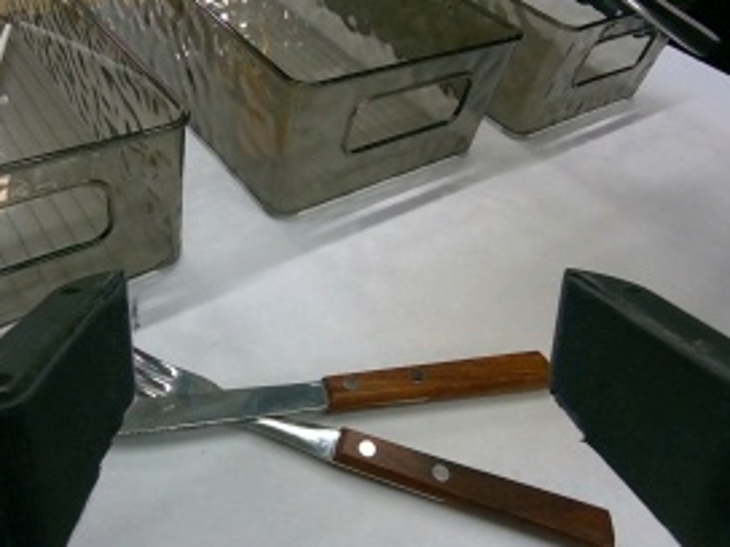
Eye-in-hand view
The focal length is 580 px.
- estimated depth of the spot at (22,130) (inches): 11
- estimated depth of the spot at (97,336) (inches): 3
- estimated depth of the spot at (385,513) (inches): 8
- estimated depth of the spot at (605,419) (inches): 4
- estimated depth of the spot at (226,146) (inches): 12
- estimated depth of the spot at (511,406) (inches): 10
